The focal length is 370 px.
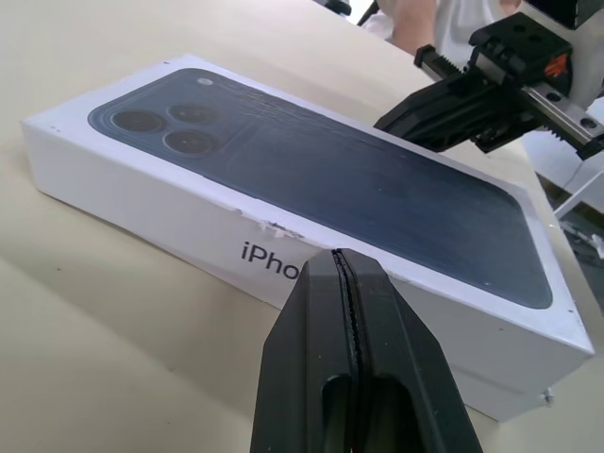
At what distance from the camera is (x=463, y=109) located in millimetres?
178

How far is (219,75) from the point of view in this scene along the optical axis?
179 millimetres

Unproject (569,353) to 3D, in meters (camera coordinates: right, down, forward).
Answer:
(0.073, 0.035, 0.102)

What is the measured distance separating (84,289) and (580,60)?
22.2cm

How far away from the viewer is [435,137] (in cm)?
18.4

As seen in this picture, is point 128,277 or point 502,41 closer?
point 128,277

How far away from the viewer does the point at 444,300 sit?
0.330 ft

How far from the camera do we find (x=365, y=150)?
6.31 inches

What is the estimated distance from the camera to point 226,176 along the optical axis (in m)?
0.12

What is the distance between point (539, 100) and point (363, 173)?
3.65 inches

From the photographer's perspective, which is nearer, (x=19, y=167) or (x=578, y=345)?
(x=578, y=345)

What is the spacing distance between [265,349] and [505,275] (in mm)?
85

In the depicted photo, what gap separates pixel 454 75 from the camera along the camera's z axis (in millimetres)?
183

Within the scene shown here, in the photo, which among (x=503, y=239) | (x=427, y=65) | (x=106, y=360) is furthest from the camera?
(x=427, y=65)

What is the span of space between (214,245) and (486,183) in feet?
0.41

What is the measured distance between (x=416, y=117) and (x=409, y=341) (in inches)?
5.65

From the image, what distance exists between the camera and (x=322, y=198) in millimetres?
119

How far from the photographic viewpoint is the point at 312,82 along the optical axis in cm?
31.4

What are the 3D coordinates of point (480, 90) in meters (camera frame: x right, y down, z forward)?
(0.085, -0.067, 0.178)

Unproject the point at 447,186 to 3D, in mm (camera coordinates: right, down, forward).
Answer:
(60, -18, 156)

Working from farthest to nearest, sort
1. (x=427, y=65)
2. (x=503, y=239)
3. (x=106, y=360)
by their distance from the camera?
1. (x=427, y=65)
2. (x=503, y=239)
3. (x=106, y=360)

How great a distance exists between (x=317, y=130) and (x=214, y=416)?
11.7 cm

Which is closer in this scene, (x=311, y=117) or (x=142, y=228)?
(x=142, y=228)
